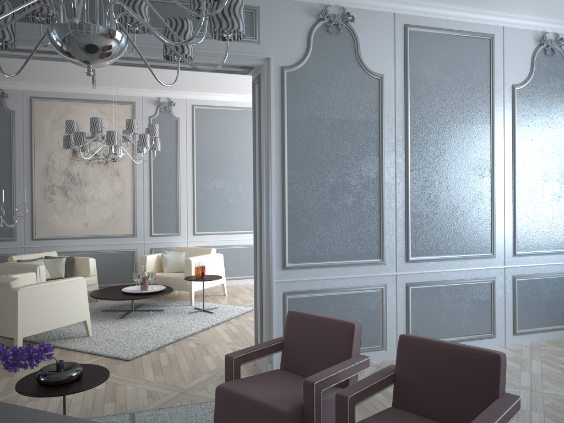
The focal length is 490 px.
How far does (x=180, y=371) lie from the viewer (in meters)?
3.54

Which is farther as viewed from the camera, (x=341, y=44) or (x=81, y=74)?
(x=81, y=74)

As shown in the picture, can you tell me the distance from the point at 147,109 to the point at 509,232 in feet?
15.8

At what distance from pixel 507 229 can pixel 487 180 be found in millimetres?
451

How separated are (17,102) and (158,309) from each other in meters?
3.25

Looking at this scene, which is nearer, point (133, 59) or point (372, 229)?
point (133, 59)

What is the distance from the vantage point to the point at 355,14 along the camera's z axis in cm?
364

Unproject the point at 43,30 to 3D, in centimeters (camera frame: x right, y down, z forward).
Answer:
(-146, -106, 299)

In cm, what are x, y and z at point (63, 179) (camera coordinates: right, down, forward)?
(-286, -30, 637)

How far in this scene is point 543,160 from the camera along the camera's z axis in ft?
13.8

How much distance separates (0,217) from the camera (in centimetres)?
570

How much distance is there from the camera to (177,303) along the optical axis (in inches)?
228

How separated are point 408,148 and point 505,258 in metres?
1.28

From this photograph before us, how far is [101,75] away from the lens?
5840mm

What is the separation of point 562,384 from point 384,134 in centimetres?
209

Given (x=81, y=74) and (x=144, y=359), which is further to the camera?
(x=81, y=74)

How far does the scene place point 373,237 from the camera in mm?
3693

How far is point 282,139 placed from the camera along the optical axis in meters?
3.46

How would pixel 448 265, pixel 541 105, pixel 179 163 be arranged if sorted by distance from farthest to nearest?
1. pixel 179 163
2. pixel 541 105
3. pixel 448 265

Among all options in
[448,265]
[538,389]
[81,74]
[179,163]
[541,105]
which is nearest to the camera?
[538,389]

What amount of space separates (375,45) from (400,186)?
1.08 metres

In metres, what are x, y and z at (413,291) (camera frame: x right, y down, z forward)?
(1.02, 0.69, 3.80)

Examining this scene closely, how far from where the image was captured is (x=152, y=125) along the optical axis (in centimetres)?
520
